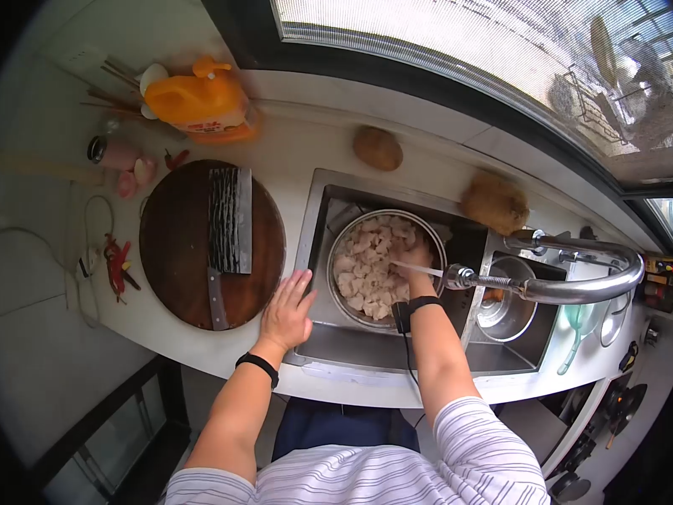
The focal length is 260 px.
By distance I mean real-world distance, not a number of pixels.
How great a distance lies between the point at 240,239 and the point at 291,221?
0.10 meters

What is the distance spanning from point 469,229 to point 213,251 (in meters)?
0.67

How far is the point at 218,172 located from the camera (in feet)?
1.42

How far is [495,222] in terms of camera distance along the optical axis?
1.503 feet

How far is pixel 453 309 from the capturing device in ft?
1.87

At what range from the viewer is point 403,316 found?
52.0cm

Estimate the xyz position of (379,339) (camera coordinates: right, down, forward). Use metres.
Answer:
(0.124, 0.253, 0.721)

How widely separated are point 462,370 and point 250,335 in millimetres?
410

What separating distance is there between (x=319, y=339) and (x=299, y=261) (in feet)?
0.92

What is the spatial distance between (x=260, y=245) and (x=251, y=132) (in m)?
0.22

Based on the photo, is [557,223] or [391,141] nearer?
[391,141]

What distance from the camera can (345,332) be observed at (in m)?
0.71

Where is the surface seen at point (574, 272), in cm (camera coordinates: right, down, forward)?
(68.8, 6.4, 51.2)

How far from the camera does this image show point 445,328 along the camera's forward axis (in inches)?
16.89

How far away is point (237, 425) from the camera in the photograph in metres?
0.27

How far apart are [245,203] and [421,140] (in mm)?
346

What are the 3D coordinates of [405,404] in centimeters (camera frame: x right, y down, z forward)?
(15.7, 35.8, 51.8)

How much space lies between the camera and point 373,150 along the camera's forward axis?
42.2 cm

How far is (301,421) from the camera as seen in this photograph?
0.54 metres

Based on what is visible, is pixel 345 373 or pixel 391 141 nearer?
pixel 391 141
